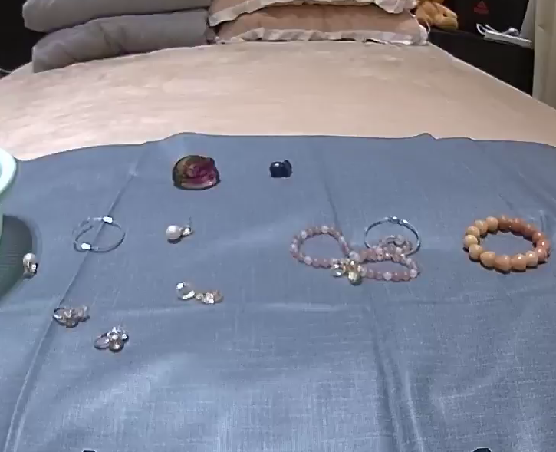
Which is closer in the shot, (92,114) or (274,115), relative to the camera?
(274,115)

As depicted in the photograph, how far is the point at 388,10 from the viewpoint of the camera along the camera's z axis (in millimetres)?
1391

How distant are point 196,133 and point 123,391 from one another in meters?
0.388

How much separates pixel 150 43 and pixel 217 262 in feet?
4.208

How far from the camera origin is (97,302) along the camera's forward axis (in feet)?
0.959

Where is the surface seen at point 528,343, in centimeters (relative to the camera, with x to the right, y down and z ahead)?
(15.1, 6.4, 24.8)

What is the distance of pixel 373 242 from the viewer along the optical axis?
13.72 inches

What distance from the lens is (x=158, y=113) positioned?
0.684 m

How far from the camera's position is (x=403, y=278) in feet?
1.006

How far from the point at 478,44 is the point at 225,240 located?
5.357ft

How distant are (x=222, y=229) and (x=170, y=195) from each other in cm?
8.6

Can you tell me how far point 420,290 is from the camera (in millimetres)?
296

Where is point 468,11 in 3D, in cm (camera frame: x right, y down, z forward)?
(77.4, -93.8, 172.8)

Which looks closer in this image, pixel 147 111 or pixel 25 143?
pixel 25 143

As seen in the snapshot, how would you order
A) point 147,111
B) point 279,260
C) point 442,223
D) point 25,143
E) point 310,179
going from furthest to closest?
point 147,111, point 25,143, point 310,179, point 442,223, point 279,260

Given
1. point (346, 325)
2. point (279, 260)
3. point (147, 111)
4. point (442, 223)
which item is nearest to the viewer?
point (346, 325)

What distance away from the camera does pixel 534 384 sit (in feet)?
0.720

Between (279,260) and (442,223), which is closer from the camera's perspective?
(279,260)

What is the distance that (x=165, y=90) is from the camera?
32.36 inches

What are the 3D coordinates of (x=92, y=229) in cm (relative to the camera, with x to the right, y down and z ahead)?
(-15.7, -0.2, 38.1)

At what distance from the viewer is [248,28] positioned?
4.788 feet

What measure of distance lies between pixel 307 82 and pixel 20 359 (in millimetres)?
715

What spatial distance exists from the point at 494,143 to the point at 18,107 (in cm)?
89.7
